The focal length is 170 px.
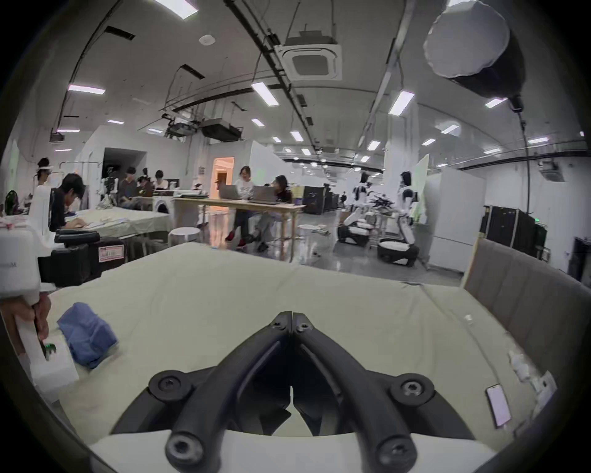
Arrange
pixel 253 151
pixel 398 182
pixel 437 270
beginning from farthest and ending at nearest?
1. pixel 253 151
2. pixel 398 182
3. pixel 437 270

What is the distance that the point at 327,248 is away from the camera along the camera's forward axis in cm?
308.9

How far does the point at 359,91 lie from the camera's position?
4.418 metres

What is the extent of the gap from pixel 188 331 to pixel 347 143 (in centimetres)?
922.1

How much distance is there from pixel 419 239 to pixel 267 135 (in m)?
8.225

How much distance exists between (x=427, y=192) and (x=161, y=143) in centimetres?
851.2

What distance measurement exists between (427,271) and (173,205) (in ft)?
13.020

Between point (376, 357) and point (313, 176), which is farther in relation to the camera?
point (313, 176)

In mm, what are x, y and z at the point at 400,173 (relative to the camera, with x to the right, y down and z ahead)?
(3345, -2029, 4750)

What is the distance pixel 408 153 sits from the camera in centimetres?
449.8

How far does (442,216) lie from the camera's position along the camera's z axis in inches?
87.33

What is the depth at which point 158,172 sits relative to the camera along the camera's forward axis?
2845mm

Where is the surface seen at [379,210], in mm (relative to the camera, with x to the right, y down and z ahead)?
(1779, -555, 3446)

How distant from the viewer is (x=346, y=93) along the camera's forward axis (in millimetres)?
4711

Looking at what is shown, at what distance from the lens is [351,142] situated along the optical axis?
24.937ft

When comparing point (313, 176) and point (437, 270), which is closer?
point (437, 270)

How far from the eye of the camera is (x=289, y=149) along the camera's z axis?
322.12 inches

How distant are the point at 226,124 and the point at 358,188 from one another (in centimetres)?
529.9

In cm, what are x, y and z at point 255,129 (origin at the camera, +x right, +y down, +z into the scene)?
(-203.9, -545.5, 769.7)

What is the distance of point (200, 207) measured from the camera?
2.730m

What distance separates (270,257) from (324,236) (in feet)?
6.558

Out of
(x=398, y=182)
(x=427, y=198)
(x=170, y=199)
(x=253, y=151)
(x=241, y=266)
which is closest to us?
(x=241, y=266)

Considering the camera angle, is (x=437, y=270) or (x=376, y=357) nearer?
(x=376, y=357)
